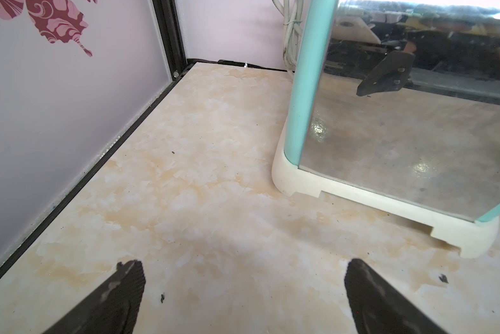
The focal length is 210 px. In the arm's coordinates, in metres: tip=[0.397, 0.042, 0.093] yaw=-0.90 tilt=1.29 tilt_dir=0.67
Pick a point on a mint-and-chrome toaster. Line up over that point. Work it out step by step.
Mint-and-chrome toaster: at (430, 99)
Spot straight below the gripper: (243, 319)
Offset right in the image ~ 0.110 m
Offset up in the image ~ 0.074 m
Image right, in the arm's axes = (cos(yaw), sin(yaw)) = (cos(-0.90), sin(-0.90)) = (0.622, -0.783)
Image up, in the arm's axes = (-sin(yaw), cos(yaw)) = (0.783, 0.622)
Move = offset right * image right + offset up * image up = 0.110 * (0.622, -0.783) + 0.074 * (0.783, 0.622) = (0.126, -0.040) m
Target = tip + move = (0.397, 0.042) + (0.126, -0.040) = (0.523, 0.002) m
Length of the move = sqrt(0.126**2 + (-0.040)**2) = 0.132 m
Lined up already (within 0.02 m)? 0.132 >= 0.02, so no
